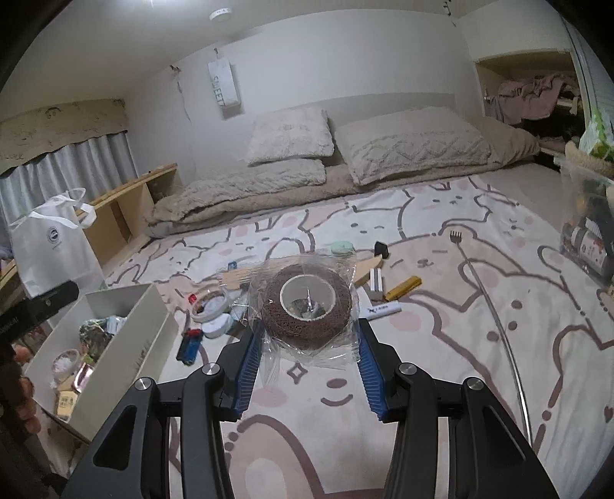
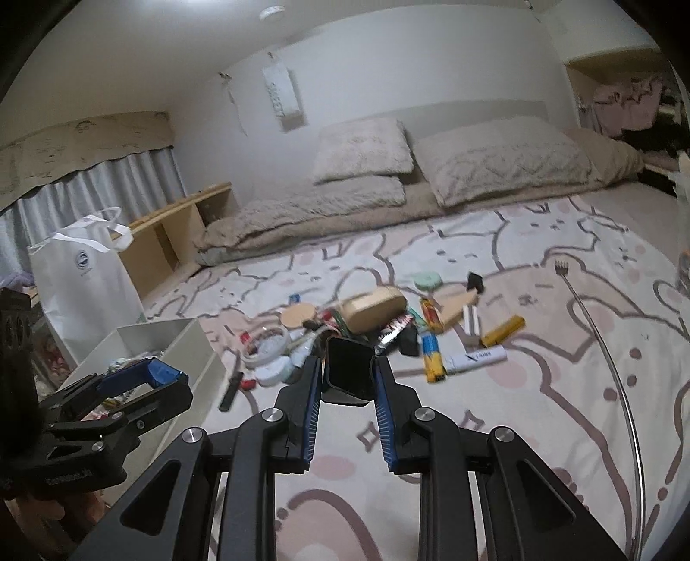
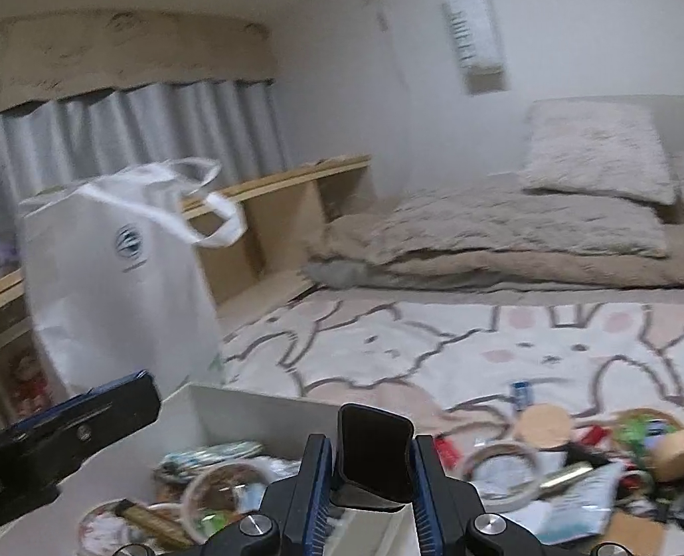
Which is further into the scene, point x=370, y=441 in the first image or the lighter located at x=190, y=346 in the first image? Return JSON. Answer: {"estimate": "lighter located at x=190, y=346 in the first image"}
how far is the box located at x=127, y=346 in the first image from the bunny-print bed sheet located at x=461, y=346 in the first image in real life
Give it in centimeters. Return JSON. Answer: {"estimate_cm": 46.6}
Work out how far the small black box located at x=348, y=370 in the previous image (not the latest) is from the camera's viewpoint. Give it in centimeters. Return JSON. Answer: {"estimate_cm": 11.4}
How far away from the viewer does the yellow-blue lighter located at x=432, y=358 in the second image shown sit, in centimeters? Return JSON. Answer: {"estimate_cm": 30.1}
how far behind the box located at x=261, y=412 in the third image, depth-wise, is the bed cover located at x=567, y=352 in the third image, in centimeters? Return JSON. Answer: {"estimate_cm": 12.7}
